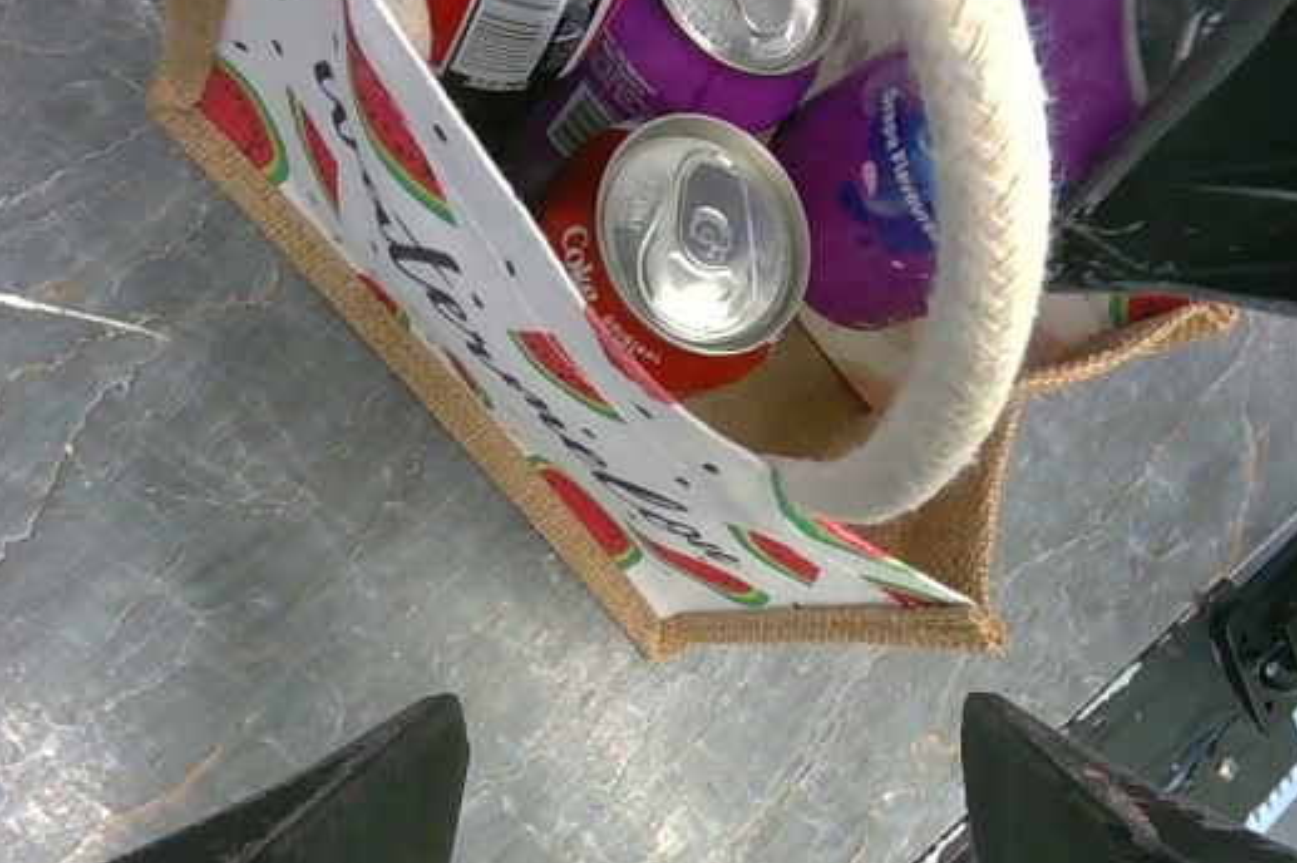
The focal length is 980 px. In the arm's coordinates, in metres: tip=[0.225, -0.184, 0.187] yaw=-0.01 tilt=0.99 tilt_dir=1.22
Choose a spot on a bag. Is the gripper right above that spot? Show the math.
Bag: pixel (292, 86)
Going straight down, the gripper lands at: (453, 658)
Gap right in the picture: about -0.052 m
Gap up in the picture: about 0.134 m
Picture right, in the arm's axes = (cos(yaw), sin(yaw)) = (cos(-0.01), sin(-0.01)) = (1.000, -0.010)
Picture up, in the arm's axes = (-sin(yaw), cos(yaw)) = (0.010, 1.000)
Move = gap right * picture right + gap up * picture up = -0.052 * (1.000, -0.010) + 0.134 * (0.010, 1.000) = (-0.051, 0.135) m
New position = tip + move = (0.225, -0.184) + (-0.051, 0.135) = (0.174, -0.049) m
Length of the move = sqrt((-0.051)^2 + 0.135^2) = 0.144 m
Lined up (within 0.02 m)? 0.144 >= 0.02, so no
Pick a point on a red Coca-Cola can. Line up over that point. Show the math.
Red Coca-Cola can: pixel (676, 229)
Going straight down, the gripper lands at: (453, 658)
Gap right in the picture: about 0.023 m
Gap up in the picture: about 0.098 m
Picture right, in the arm's axes = (cos(yaw), sin(yaw)) = (cos(-0.01), sin(-0.01)) = (1.000, -0.010)
Picture up, in the arm's axes = (-sin(yaw), cos(yaw)) = (0.010, 1.000)
Move = gap right * picture right + gap up * picture up = 0.023 * (1.000, -0.010) + 0.098 * (0.010, 1.000) = (0.024, 0.098) m
New position = tip + move = (0.225, -0.184) + (0.024, 0.098) = (0.249, -0.086) m
Length of the move = sqrt(0.024^2 + 0.098^2) = 0.101 m
Already lined up (within 0.02 m)? 0.101 >= 0.02, so no
